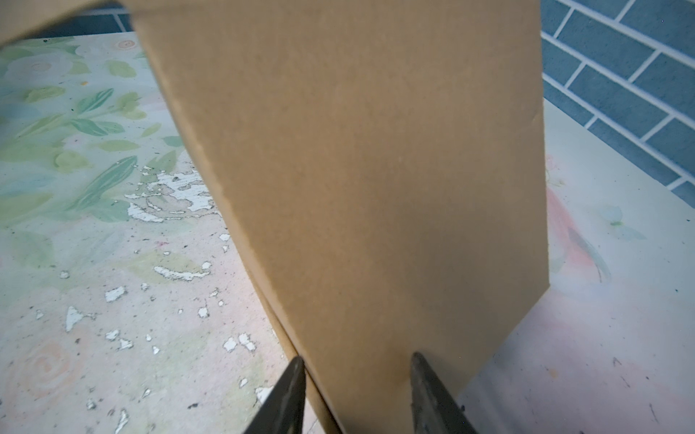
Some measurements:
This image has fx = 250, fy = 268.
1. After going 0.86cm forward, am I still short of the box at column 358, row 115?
yep
